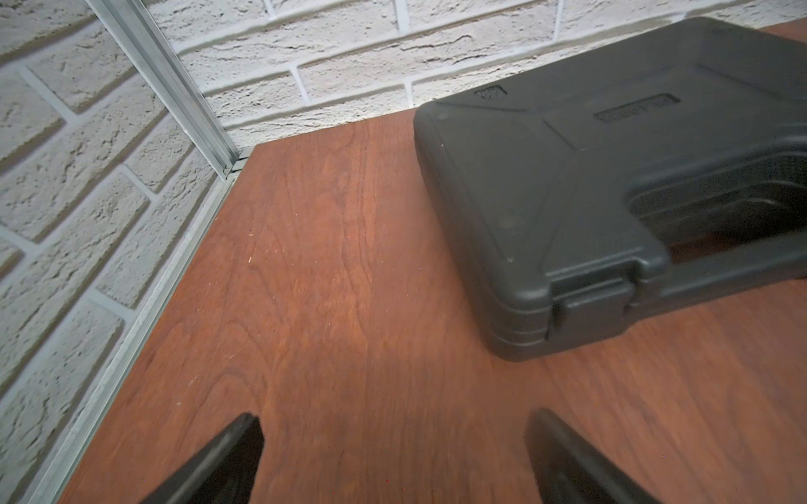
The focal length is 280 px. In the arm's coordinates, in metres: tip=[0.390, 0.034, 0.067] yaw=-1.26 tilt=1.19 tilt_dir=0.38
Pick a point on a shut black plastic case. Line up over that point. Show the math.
Shut black plastic case: pixel (589, 196)
Where the gripper would land: (422, 451)
Error right in the picture ≈ 0.094 m
Error up in the picture ≈ 0.083 m
Picture right, in the arm's axes = (cos(yaw), sin(yaw)) = (cos(-1.26), sin(-1.26)) = (0.306, -0.952)
Picture up, in the arm's axes = (-sin(yaw), cos(yaw)) = (0.952, 0.306)
Move = error right * picture right + error up * picture up = 0.094 * (0.306, -0.952) + 0.083 * (0.952, 0.306) = (0.108, -0.064) m
Goal = tip + move = (0.390, 0.034) + (0.108, -0.064) = (0.498, -0.030) m
Distance to move = sqrt(0.108^2 + (-0.064)^2) = 0.126 m
Lined up to begin with (within 0.02 m)? 0.126 >= 0.02, so no
